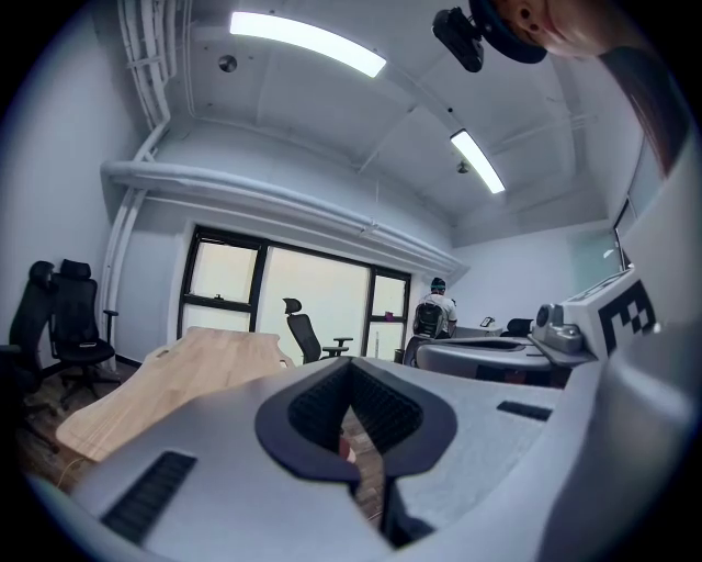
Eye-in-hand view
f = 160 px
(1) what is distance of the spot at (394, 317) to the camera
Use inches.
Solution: It's 115.9 in away.
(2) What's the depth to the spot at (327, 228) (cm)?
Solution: 208.3 cm, roughly.
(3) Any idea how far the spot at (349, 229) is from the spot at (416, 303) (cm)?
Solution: About 189.8 cm apart.
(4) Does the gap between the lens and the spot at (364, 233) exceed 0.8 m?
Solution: yes
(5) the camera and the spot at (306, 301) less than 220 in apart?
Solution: yes
